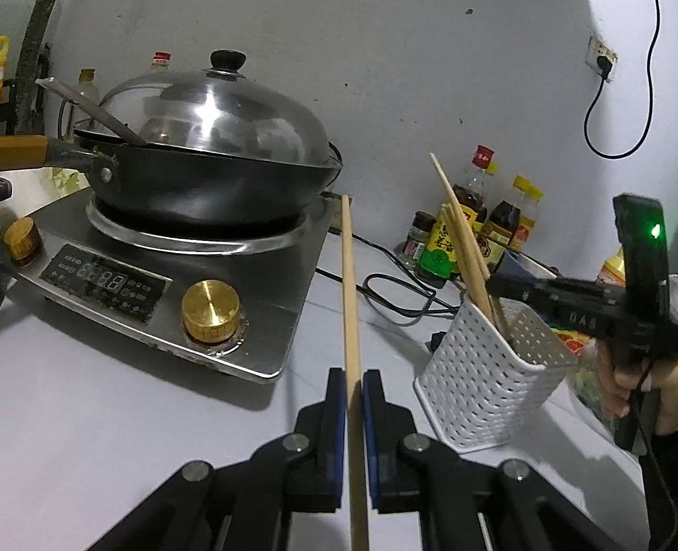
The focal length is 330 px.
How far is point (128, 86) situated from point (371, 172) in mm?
467

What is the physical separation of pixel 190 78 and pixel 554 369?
0.412 m

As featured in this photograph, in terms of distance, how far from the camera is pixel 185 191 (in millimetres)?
228

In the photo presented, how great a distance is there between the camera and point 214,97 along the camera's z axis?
0.793 feet

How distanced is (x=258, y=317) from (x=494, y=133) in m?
0.587

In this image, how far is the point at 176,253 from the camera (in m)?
0.257

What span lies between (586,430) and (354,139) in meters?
0.625

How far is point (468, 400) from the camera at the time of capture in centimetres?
24.1

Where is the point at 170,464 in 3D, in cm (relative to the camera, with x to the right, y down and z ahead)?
(-11.8, 12.8, 17.3)

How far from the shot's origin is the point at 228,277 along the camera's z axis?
25.5 centimetres

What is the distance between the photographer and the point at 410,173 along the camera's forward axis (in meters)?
0.605

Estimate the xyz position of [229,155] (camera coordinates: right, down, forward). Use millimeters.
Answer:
(-81, -89, 219)

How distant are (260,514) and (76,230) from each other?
320 mm

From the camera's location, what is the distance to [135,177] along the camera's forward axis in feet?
0.679

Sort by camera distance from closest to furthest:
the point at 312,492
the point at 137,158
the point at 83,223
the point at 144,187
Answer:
the point at 312,492, the point at 137,158, the point at 144,187, the point at 83,223

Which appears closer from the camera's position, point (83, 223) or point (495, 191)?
point (83, 223)

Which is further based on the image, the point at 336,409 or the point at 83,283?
the point at 83,283

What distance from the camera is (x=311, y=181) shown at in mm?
298

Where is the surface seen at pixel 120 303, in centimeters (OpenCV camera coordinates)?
(-16.3, 1.8, 20.1)

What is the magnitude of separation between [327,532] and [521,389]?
0.586 ft

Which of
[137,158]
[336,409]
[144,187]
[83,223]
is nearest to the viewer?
[336,409]

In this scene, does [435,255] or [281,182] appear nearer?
[281,182]

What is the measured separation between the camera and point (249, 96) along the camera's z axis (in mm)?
263
